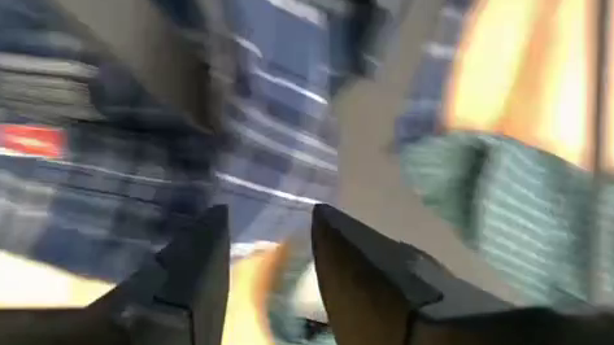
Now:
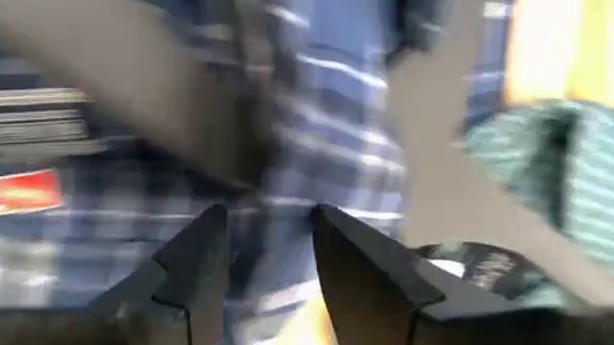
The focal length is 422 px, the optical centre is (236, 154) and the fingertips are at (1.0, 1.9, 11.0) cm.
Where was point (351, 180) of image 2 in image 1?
[287, 170]
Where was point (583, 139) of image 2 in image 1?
[496, 168]
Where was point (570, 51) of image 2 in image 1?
[502, 93]
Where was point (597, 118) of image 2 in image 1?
[511, 152]
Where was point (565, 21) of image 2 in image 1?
[501, 68]
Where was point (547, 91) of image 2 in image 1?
[476, 123]
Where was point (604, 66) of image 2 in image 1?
[529, 110]
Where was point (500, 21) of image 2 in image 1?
[437, 62]
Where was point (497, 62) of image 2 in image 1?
[438, 94]
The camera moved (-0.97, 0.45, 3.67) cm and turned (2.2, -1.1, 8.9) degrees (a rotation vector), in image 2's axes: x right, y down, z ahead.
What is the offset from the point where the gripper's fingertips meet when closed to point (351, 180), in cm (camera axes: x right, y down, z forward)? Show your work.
Same point in image 1: (287, 170)
Lens distortion: small
Corrected for the turn = (287, 170) rotated by (-2.2, 1.1, -8.9) degrees = (298, 177)
Parallax in x = 298 - 351 = -53 px
Pixels from centre = 298 - 236 = 62 px
Depth = (focal length * move right - pixels from centre * move ahead) / parallax = (422 * (-0.97) - 62 * 3.67) / (-53) = (-409.34 - 227.54) / (-53) = -636.88 / (-53) = 12.0 cm
Right of the camera = (x - centre x) * depth / focal length = (351 - 236) * 12.0 / 422 = 3.3 cm
Down from the camera = (y - centre y) * depth / focal length = (180 - 154) * 12.0 / 422 = 0.7 cm
From the fingertips = (right, down, depth) - fingertips = (3.3, 0.7, 12.0) - (1.0, 1.9, 11.0) = (2.3, -1.2, 1.0) cm
Is that point where the fingertips would close? maybe
